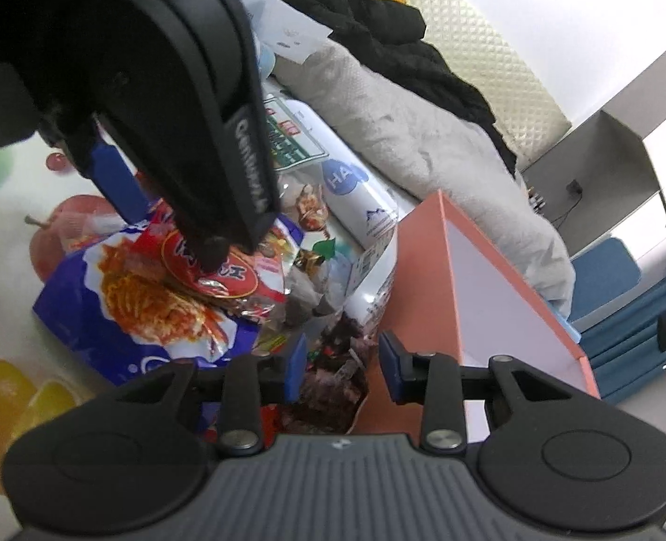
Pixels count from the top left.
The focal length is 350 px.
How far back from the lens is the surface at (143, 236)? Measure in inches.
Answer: 6.0 inches
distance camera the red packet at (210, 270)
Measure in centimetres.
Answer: 15.9 centimetres
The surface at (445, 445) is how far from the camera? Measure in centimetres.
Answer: 5.5 centimetres
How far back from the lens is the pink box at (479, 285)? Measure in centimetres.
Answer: 34.1 centimetres
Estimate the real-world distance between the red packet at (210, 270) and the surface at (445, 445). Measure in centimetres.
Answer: 13.3 centimetres
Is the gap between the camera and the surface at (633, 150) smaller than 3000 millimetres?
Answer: Yes
